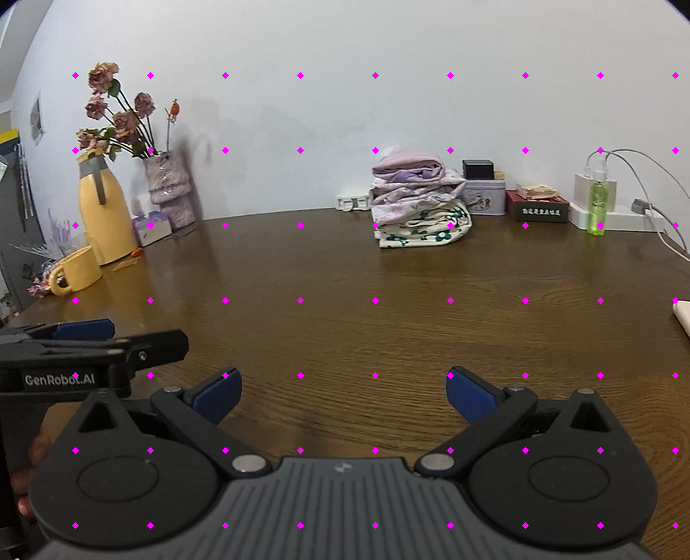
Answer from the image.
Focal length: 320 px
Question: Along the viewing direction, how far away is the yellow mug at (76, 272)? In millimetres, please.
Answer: The camera sees the yellow mug at (76, 272) at a depth of 539 mm.

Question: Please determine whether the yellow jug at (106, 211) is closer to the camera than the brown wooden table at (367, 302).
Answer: No.

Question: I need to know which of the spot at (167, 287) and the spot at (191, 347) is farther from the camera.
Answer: Between the spot at (167, 287) and the spot at (191, 347), the more distant from the lens is the spot at (167, 287).

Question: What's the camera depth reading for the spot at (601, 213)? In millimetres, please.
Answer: The spot at (601, 213) has a depth from the camera of 383 mm.

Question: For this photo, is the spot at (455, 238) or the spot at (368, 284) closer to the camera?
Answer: Comparing the spot at (455, 238) with the spot at (368, 284), the nearer to the camera is the spot at (368, 284).

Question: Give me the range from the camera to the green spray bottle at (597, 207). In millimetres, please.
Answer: The z-distance from the camera to the green spray bottle at (597, 207) is 384 mm.

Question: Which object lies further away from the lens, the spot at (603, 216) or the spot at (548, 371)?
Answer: Of the spot at (603, 216) and the spot at (548, 371), the camera is farther from the spot at (603, 216).

